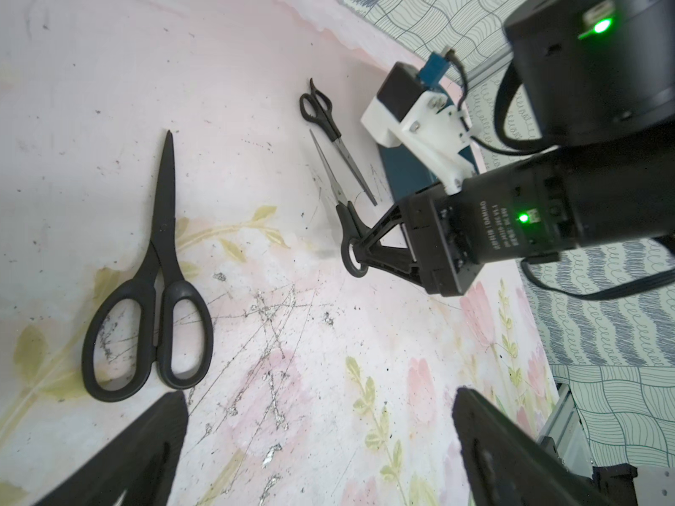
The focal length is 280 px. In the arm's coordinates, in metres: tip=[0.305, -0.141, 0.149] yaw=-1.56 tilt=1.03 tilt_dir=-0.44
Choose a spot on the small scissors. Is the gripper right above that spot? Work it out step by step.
Small scissors: pixel (318, 100)
Where the gripper would land: (205, 393)
Error right in the picture ≈ 0.079 m
Error up in the picture ≈ 0.291 m
Picture right, in the arm's axes = (cos(yaw), sin(yaw)) = (cos(-1.56), sin(-1.56)) = (0.011, -1.000)
Picture up, in the arm's axes = (-sin(yaw), cos(yaw)) = (1.000, 0.011)
Move = error right × picture right + error up × picture up = 0.079 × (0.011, -1.000) + 0.291 × (1.000, 0.011) = (0.292, -0.076) m
Target = tip + move = (0.305, -0.141) + (0.292, -0.076) = (0.597, -0.217) m
Length of the move = √(0.292² + (-0.076)²) = 0.302 m
Lined up (within 0.02 m)? 0.302 ≥ 0.02, so no
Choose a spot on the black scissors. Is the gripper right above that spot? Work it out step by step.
Black scissors: pixel (138, 289)
Where the gripper would land: (205, 393)
Error right in the picture ≈ -0.053 m
Error up in the picture ≈ 0.057 m
Picture right, in the arm's axes = (cos(yaw), sin(yaw)) = (cos(-1.56), sin(-1.56)) = (0.011, -1.000)
Picture up, in the arm's axes = (-sin(yaw), cos(yaw)) = (1.000, 0.011)
Move = error right × picture right + error up × picture up = -0.053 × (0.011, -1.000) + 0.057 × (1.000, 0.011) = (0.056, 0.054) m
Target = tip + move = (0.305, -0.141) + (0.056, 0.054) = (0.361, -0.087) m
Length of the move = √(0.056² + 0.054²) = 0.078 m
Lined up (within 0.02 m)? 0.078 ≥ 0.02, so no
